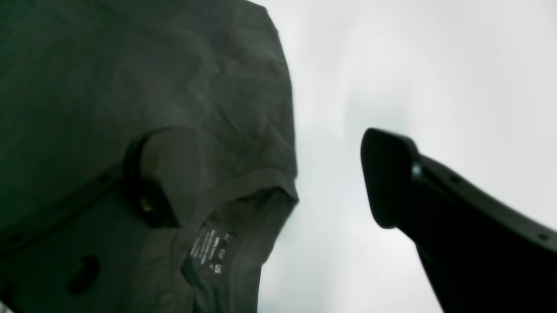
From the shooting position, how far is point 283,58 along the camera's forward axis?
250mm

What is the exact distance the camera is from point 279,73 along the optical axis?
0.814 ft

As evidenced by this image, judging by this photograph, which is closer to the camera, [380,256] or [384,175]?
[384,175]

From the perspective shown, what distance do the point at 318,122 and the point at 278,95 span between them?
0.049 metres

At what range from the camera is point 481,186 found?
0.238 m

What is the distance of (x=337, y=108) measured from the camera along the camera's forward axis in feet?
0.809

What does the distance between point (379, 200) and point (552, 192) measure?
0.942 feet

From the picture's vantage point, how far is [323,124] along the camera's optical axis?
0.244 metres

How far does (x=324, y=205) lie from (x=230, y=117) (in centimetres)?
12.8

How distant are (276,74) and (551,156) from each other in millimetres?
297

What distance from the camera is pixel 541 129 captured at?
24.5 centimetres

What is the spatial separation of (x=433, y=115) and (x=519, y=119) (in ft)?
0.302

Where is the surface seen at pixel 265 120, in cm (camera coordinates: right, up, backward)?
(-1.4, 3.6, -23.9)

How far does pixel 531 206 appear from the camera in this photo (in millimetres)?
235

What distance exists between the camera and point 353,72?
0.252 m

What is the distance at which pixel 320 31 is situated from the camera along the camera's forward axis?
25.7 cm

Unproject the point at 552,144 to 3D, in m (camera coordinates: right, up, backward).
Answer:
(0.285, 0.012, -0.243)

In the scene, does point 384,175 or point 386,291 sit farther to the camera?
point 386,291

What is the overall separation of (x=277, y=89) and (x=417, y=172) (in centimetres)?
19.7

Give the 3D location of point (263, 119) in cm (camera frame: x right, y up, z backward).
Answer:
(-1.6, 3.7, -23.9)
